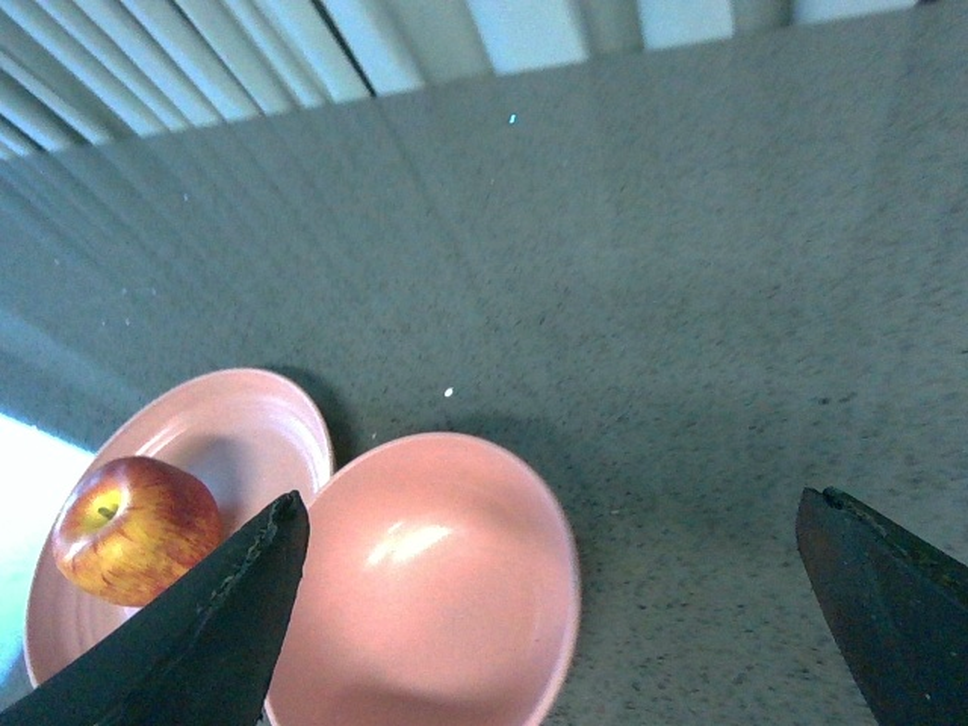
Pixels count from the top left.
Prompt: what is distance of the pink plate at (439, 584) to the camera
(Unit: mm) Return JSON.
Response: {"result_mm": 289}

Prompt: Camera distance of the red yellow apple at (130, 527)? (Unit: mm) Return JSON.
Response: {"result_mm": 292}

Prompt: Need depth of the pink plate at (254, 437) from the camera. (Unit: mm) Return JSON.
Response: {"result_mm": 385}

